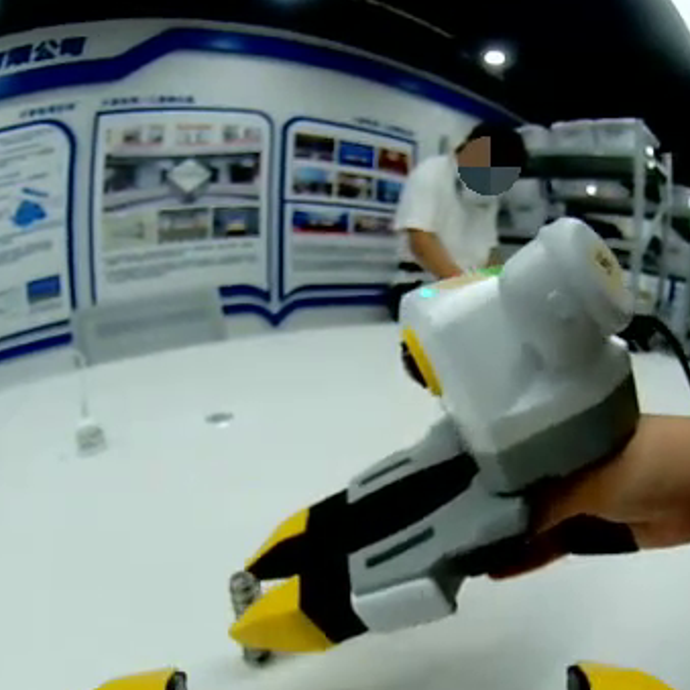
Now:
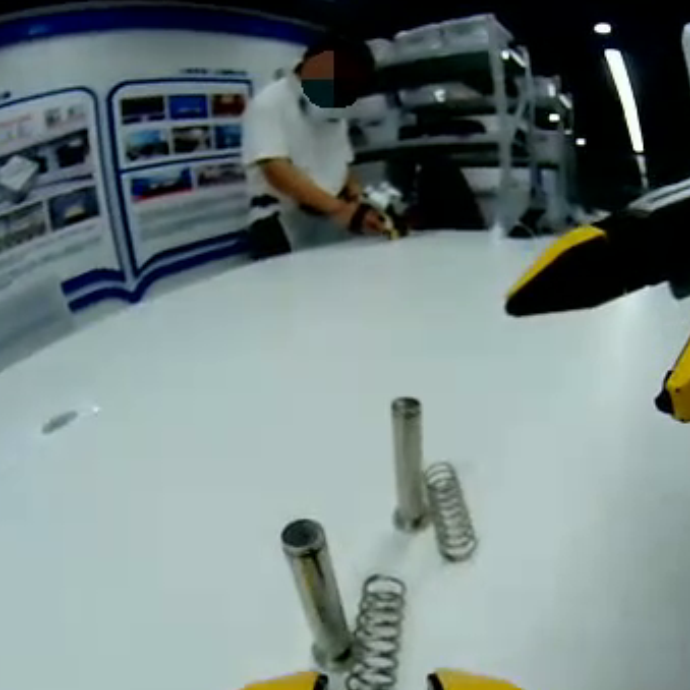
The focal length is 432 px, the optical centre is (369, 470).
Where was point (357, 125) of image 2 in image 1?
[507, 208]
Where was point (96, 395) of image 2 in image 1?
[251, 405]
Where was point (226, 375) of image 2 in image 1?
[355, 423]
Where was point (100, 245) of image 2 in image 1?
[254, 263]
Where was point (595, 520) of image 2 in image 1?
[558, 569]
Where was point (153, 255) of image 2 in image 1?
[301, 286]
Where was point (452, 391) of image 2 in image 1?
hidden
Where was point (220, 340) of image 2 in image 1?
[354, 393]
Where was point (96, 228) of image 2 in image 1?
[254, 247]
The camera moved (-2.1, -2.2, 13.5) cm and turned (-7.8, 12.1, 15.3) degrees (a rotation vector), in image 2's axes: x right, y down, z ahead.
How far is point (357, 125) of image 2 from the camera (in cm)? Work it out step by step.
Same point in image 1: (507, 208)
Lens distortion: too large to triangulate
Depth by eye ~ 202.5 cm
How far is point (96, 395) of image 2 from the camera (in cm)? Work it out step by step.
Same point in image 1: (251, 405)
Lens distortion: too large to triangulate
Depth by eye ~ 38.1 cm
